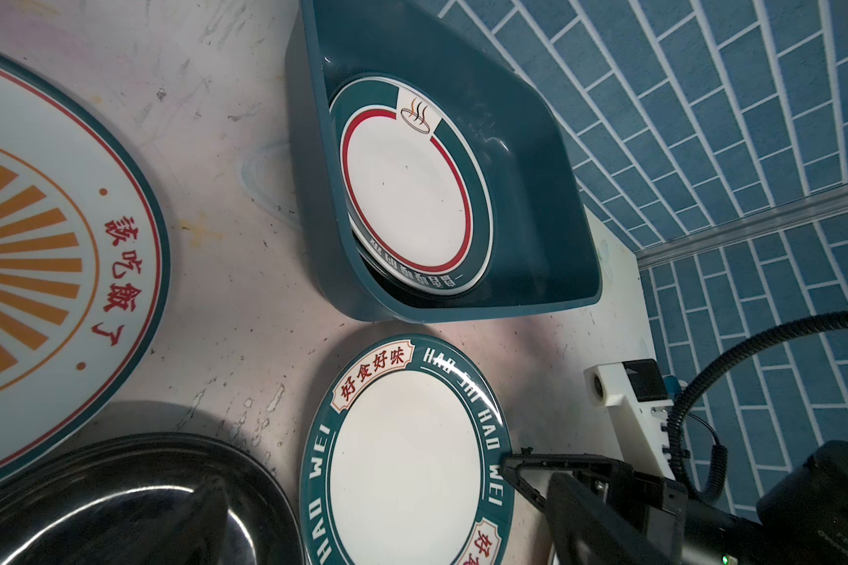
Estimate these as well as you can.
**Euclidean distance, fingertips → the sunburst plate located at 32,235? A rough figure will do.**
19 centimeters.

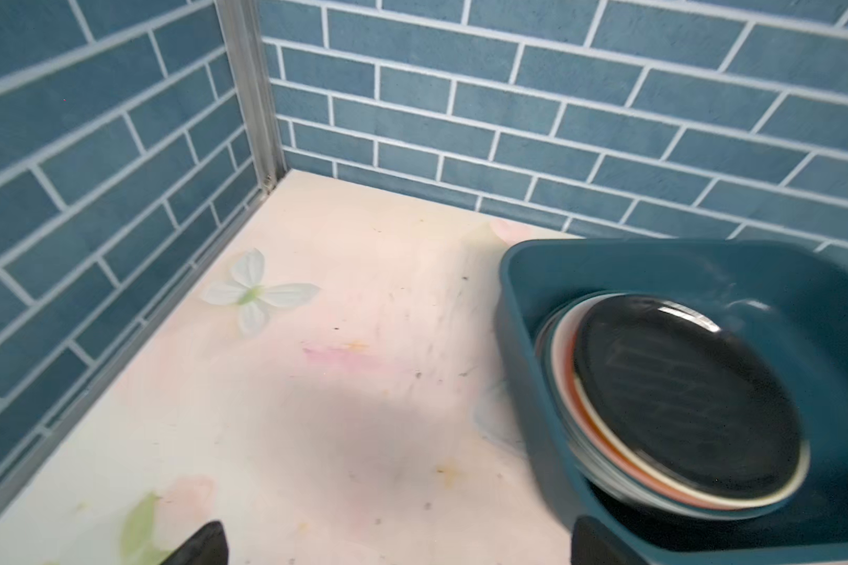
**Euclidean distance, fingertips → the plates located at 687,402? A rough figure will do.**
27 centimeters.

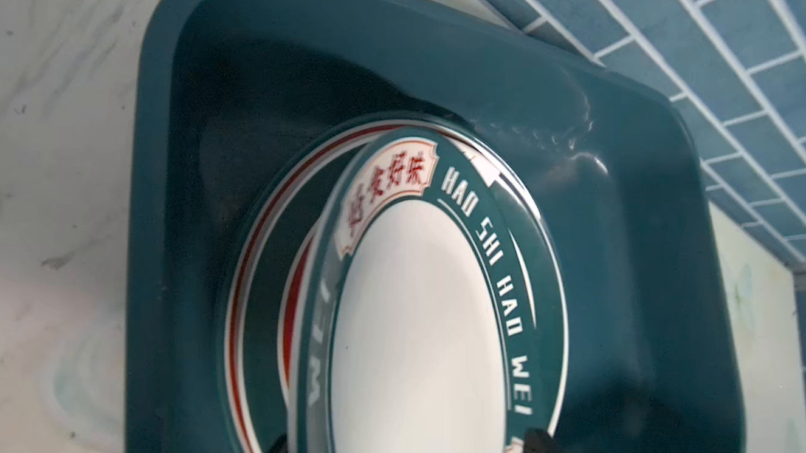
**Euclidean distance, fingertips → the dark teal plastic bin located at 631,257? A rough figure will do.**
30 centimeters.

